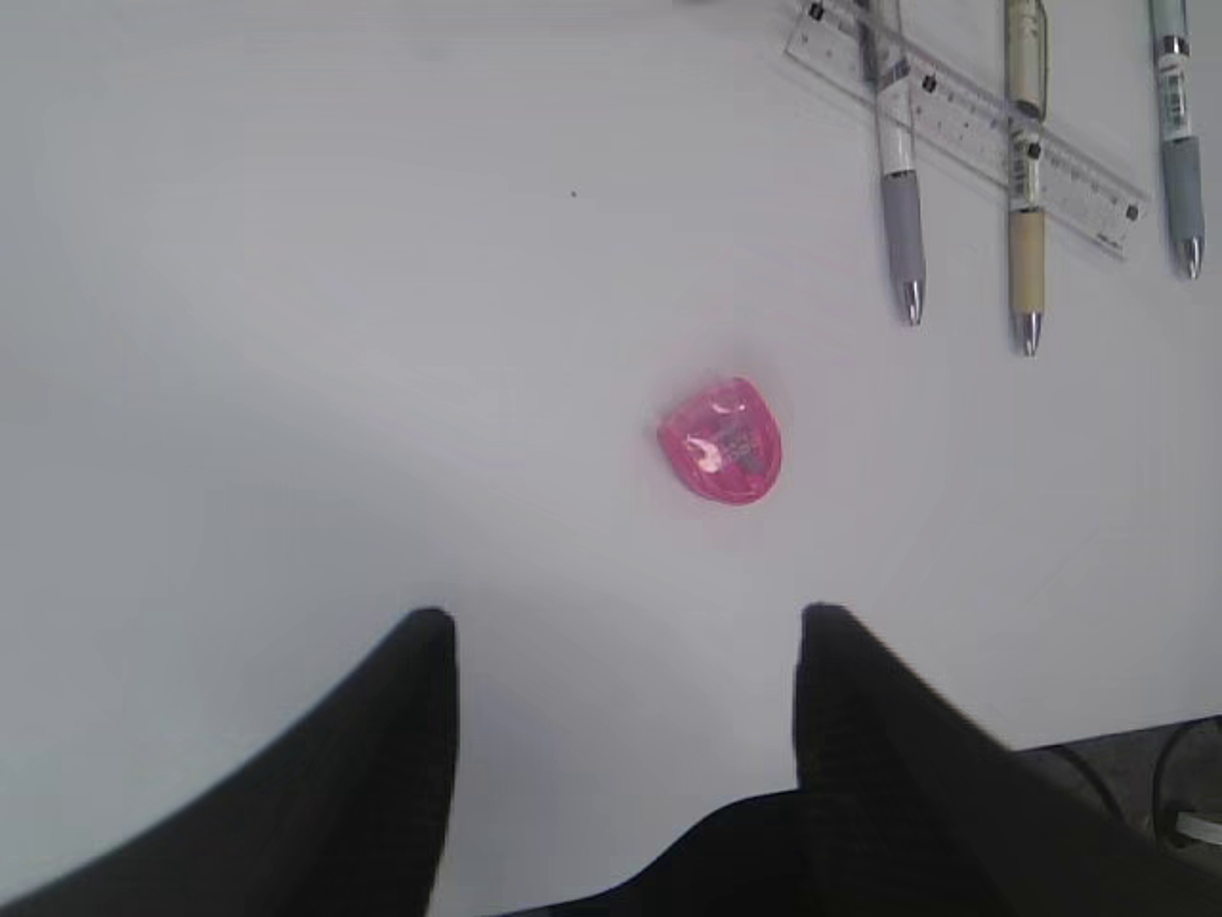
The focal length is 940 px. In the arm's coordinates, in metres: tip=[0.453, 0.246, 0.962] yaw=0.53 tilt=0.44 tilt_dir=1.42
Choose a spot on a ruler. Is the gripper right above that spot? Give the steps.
Ruler: at (961, 119)
Going straight down, the gripper lands at: (455, 503)
Gap right in the picture ≈ 0.187 m
Gap up in the picture ≈ 0.139 m
Picture right, in the arm's axes = (cos(yaw), sin(yaw)) = (cos(0.53), sin(0.53)) = (0.863, 0.506)
Picture up, in the arm's axes = (-sin(yaw), cos(yaw)) = (-0.506, 0.863)
Move = gap right × picture right + gap up × picture up = 0.187 × (0.863, 0.506) + 0.139 × (-0.506, 0.863) = (0.091, 0.215) m
Target = tip + move = (0.453, 0.246) + (0.091, 0.215) = (0.544, 0.461) m
Distance to move = √(0.091² + 0.215²) = 0.233 m
Lined up (within 0.02 m)? 0.233 ≥ 0.02, so no
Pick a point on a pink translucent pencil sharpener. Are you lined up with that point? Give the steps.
Pink translucent pencil sharpener: at (718, 440)
Going straight down, the gripper lands at: (455, 503)
Gap right in the picture ≈ 0.087 m
Gap up in the picture ≈ 0.021 m
Picture right, in the arm's axes = (cos(yaw), sin(yaw)) = (cos(0.53), sin(0.53)) = (0.863, 0.506)
Picture up, in the arm's axes = (-sin(yaw), cos(yaw)) = (-0.506, 0.863)
Move = gap right × picture right + gap up × picture up = 0.087 × (0.863, 0.506) + 0.021 × (-0.506, 0.863) = (0.064, 0.062) m
Target = tip + move = (0.453, 0.246) + (0.064, 0.062) = (0.517, 0.308) m
Distance to move = √(0.064² + 0.062²) = 0.089 m
Lined up (within 0.02 m)? 0.089 ≥ 0.02, so no
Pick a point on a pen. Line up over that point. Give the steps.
Pen: at (1180, 148)
Going straight down, the gripper lands at: (455, 503)
Gap right in the picture ≈ 0.286 m
Gap up in the picture ≈ 0.135 m
Picture right, in the arm's axes = (cos(yaw), sin(yaw)) = (cos(0.53), sin(0.53)) = (0.863, 0.506)
Picture up, in the arm's axes = (-sin(yaw), cos(yaw)) = (-0.506, 0.863)
Move = gap right × picture right + gap up × picture up = 0.286 × (0.863, 0.506) + 0.135 × (-0.506, 0.863) = (0.179, 0.261) m
Target = tip + move = (0.453, 0.246) + (0.179, 0.261) = (0.632, 0.507) m
Distance to move = √(0.179² + 0.261²) = 0.316 m
Lined up already (within 0.02 m)? 0.316 ≥ 0.02, so no
